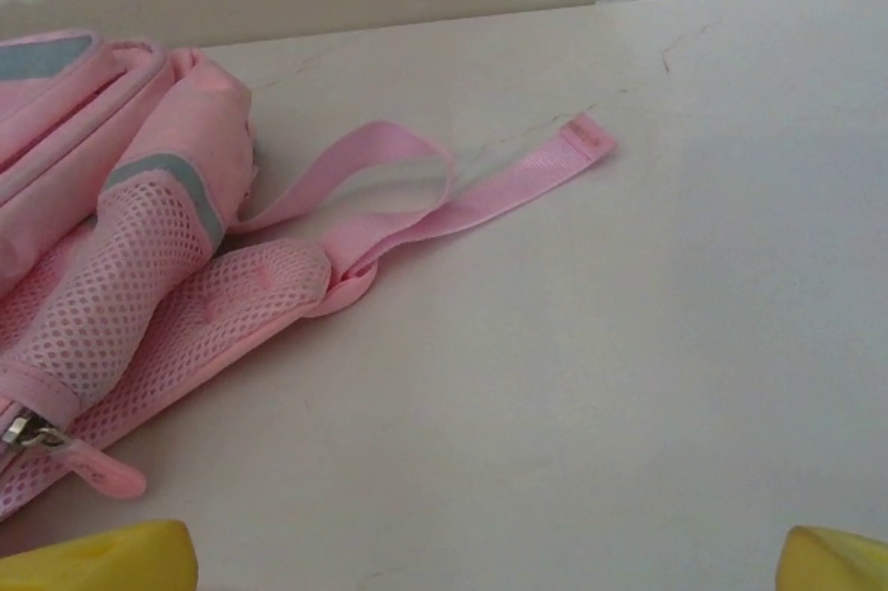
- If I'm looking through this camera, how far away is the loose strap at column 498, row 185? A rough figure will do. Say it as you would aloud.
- Twenty-six centimetres.
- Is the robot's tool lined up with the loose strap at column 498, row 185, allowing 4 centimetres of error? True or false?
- True.
